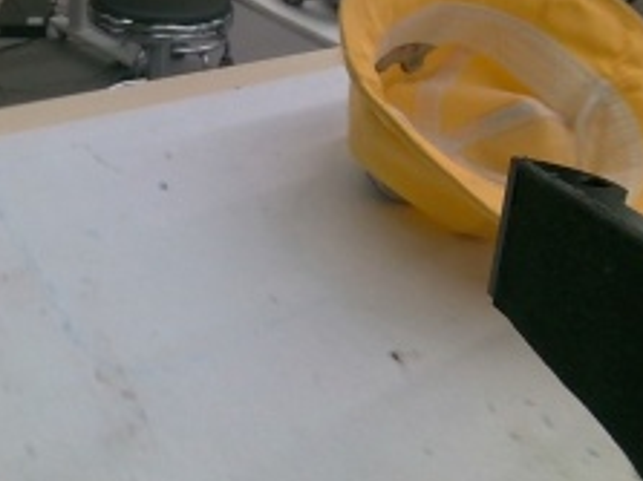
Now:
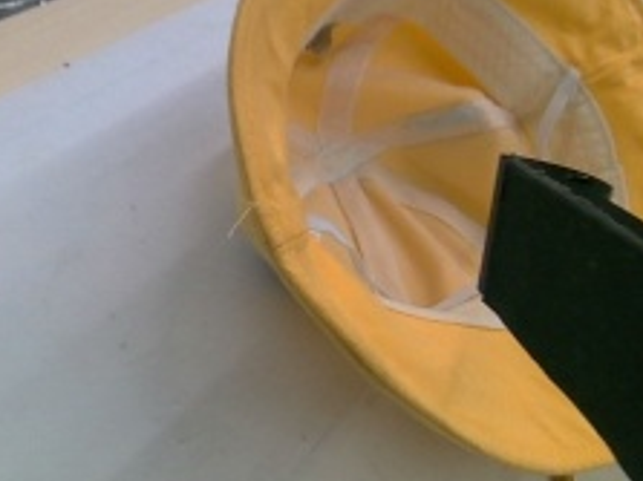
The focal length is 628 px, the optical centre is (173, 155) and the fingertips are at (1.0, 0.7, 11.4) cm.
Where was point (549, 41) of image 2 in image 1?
[584, 62]
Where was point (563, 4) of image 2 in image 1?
[593, 38]
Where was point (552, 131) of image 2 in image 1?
[590, 122]
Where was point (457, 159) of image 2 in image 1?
[517, 144]
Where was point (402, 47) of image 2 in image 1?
[476, 71]
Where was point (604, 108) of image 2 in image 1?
[629, 104]
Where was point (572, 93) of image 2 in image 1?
[603, 95]
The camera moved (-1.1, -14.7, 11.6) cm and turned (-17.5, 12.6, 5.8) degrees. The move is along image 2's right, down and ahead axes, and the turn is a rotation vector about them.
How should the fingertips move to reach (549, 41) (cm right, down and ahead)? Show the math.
Match in image 1: (584, 62)
Lens distortion: small
With the camera's turn undone = (584, 62) rotated by (17.5, -12.6, -5.8) degrees = (418, -163)
Disparity in y = -163 - 41 = -204 px
Pixels from centre = -163 - 155 = -318 px
Depth = (focal length · move down - pixels from centre · move ahead) / disparity = (628 · (-14.7) - (-318) · 11.6) / (-204) = (-9231.6 - (-3688.8)) / (-204) = -5542.8 / (-204) = 27.2 cm
Right of the camera = (x - centre x) · depth / focal length = (549 - 173) · 27.2 / 628 = 16.3 cm
Down from the camera = (y - centre y) · depth / focal length = (41 - 155) · 27.2 / 628 = -4.9 cm
Offset = (right, down, depth) - fingertips = (16.3, -4.9, 27.2) - (1.0, 0.7, 11.4) = (15.3, -5.6, 15.8) cm
Would closing now pinch that exact spot? no
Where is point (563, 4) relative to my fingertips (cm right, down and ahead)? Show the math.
Match in image 1: (593, 38)
Lens distortion: small
With the camera's turn undone = (593, 38) rotated by (17.5, -12.6, -5.8) degrees = (428, -190)
Disparity in y = -190 - 4 = -194 px
Pixels from centre = -190 - 155 = -345 px
Depth = (focal length · move down - pixels from centre · move ahead) / disparity = (628 · (-14.7) - (-345) · 11.6) / (-194) = (-9231.6 - (-4002)) / (-194) = -5229.6 / (-194) = 27.0 cm
Right of the camera ≈ 16.9 cm
Down from the camera ≈ -6.6 cm
Offset = (right, down, depth) - fingertips = (16.9, -6.6, 27.0) - (1.0, 0.7, 11.4) = (15.9, -7.3, 15.6) cm
Would closing now pinch that exact spot? no
